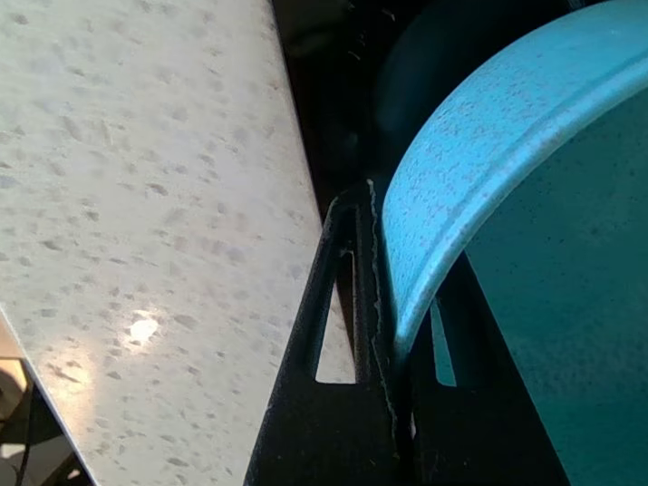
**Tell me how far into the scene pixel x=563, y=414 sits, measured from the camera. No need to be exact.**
18 centimeters

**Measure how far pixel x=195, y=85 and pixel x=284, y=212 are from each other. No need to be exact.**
4 centimeters

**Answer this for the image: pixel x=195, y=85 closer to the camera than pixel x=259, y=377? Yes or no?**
yes

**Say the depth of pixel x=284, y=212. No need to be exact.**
17 centimeters

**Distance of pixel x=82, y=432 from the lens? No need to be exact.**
19 centimeters

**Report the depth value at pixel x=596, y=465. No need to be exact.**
18 centimeters

